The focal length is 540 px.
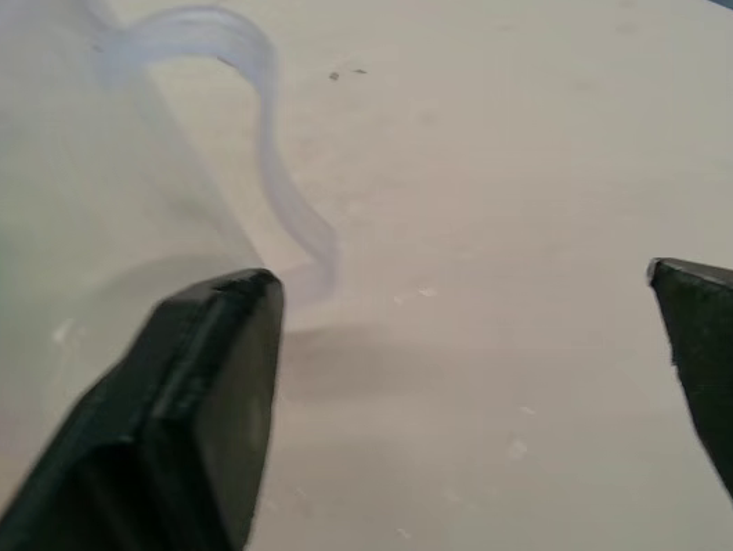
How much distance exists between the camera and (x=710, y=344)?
77mm

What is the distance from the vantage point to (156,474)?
0.059 m

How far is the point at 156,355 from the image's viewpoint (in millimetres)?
66

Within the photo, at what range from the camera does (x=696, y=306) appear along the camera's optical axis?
0.081m

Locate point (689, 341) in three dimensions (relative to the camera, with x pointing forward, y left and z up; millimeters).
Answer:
(83, -52, -10)

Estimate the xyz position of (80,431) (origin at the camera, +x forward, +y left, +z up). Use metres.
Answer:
(0.059, 0.031, -0.017)

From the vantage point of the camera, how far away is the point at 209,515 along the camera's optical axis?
0.206 ft

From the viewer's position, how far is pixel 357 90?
0.224 metres

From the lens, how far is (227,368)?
0.066m

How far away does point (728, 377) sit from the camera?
7.2cm

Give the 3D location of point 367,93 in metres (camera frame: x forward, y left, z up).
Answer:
(0.222, 0.000, 0.074)

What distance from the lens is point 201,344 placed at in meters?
0.066
